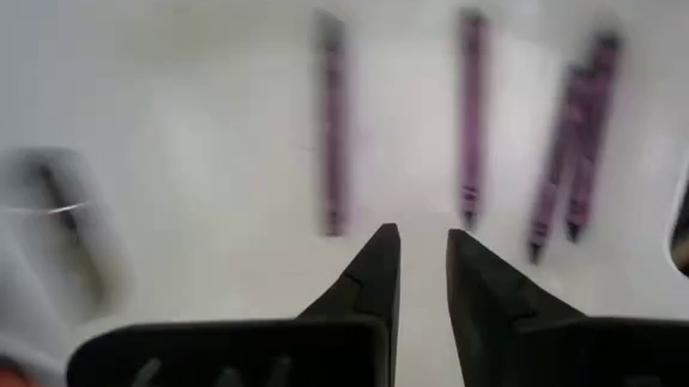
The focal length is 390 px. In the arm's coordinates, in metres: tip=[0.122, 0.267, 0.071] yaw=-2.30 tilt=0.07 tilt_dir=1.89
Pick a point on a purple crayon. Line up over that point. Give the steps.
Purple crayon: pixel (472, 18)
Spot straight below the gripper: (417, 167)
Gap right in the picture: about 0.017 m
Gap up in the picture: about 0.059 m
Picture right, in the arm's axes = (cos(yaw), sin(yaw)) = (cos(-2.30), sin(-2.30)) = (-0.666, -0.746)
Picture up, in the arm's axes = (-sin(yaw), cos(yaw)) = (0.746, -0.666)
Move = gap right * picture right + gap up * picture up = 0.017 * (-0.666, -0.746) + 0.059 * (0.746, -0.666) = (0.033, -0.052) m
Goal = tip + move = (0.122, 0.267) + (0.033, -0.052) = (0.155, 0.215) m
Length of the move = sqrt(0.033^2 + (-0.052)^2) = 0.062 m
Lined up already (within 0.02 m)? 0.062 >= 0.02, so no
